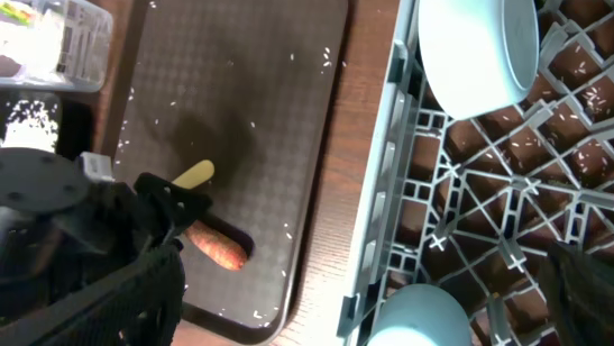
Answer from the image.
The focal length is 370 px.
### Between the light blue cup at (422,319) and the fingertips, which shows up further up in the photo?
the fingertips

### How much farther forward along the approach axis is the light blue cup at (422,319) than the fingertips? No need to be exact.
9cm

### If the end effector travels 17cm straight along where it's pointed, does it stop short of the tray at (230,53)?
yes

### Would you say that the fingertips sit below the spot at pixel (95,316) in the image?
no

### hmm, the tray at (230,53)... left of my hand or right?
left

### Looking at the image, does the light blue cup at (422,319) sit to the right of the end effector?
yes

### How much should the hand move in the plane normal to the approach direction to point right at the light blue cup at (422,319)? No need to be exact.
right 4cm and down 13cm

